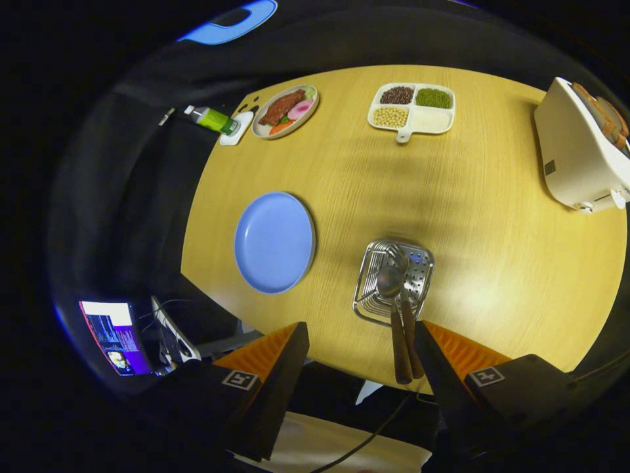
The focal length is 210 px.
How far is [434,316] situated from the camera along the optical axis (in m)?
0.250

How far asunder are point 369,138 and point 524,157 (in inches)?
11.17

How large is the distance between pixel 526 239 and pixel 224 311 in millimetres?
1526

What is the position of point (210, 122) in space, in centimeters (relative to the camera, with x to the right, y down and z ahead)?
(-33.6, -38.4, 50.1)

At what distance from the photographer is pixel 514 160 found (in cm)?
20.9

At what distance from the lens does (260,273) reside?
1.424ft

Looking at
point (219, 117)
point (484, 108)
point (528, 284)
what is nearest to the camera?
point (528, 284)

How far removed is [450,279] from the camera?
0.246m

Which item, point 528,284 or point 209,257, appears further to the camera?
point 209,257

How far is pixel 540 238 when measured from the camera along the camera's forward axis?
0.576 ft

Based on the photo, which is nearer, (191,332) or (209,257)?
(209,257)

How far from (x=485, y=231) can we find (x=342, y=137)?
1.060 feet

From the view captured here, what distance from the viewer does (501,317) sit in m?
0.193

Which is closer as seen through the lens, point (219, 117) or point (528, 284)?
point (528, 284)

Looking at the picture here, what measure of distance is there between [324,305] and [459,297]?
8.65 inches

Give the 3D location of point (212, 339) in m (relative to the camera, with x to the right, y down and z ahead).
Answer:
(-0.781, 0.809, 1.248)

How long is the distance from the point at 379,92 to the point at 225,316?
1.541m

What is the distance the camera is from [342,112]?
0.399 meters

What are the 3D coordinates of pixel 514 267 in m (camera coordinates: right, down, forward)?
(0.266, 0.047, 0.195)

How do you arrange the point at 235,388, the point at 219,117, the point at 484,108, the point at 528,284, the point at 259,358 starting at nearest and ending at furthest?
the point at 235,388 < the point at 259,358 < the point at 528,284 < the point at 484,108 < the point at 219,117

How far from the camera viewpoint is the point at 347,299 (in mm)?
331

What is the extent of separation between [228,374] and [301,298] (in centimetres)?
31.6

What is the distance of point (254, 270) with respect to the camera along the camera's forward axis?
44.3cm
